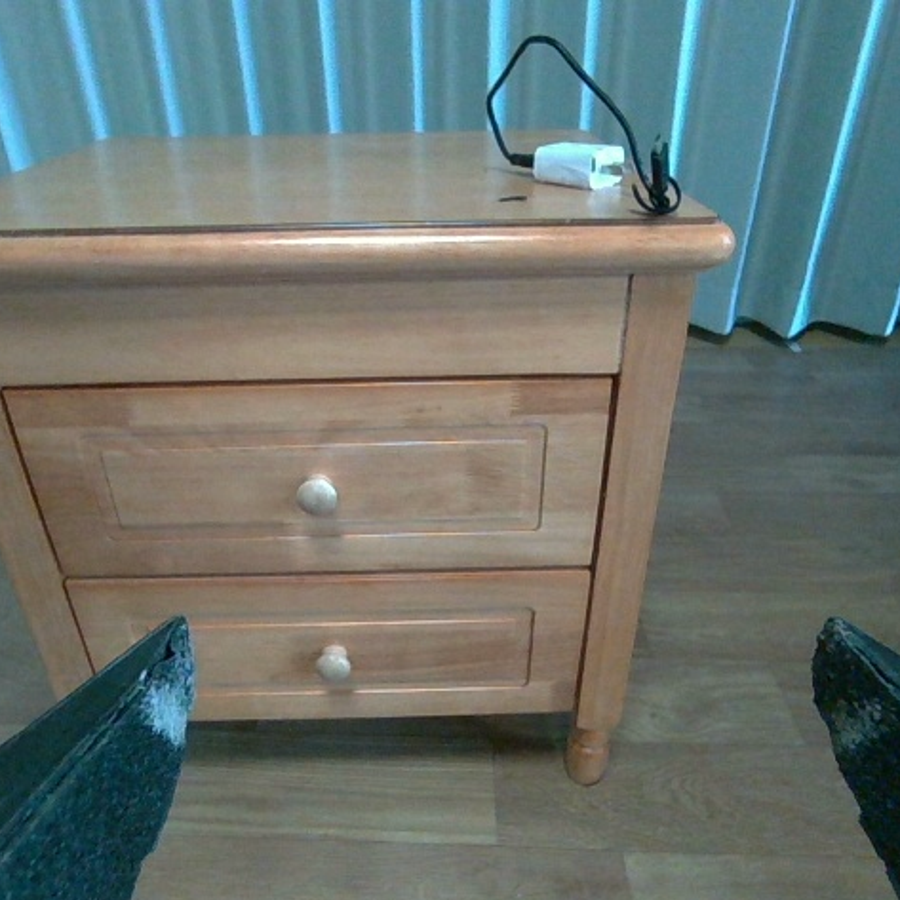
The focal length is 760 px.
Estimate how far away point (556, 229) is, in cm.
40.3
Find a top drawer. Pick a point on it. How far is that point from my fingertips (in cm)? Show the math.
Where the fingertips would meet: pixel (487, 636), depth ~ 10.0 cm
Top drawer: pixel (450, 328), depth ~ 43.6 cm
Ahead = object depth - fingertip depth = 43.6 - 10.0 = 33.6 cm
Right of the fingertips ~ 0.5 cm
Down from the fingertips ~ -10.2 cm
Distance = sqrt(ahead**2 + right**2 + down**2) = sqrt(33.6**2 + 0.5**2 + (-10.2)**2) = 35.1 cm
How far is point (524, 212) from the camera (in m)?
0.417
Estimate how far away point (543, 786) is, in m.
0.674
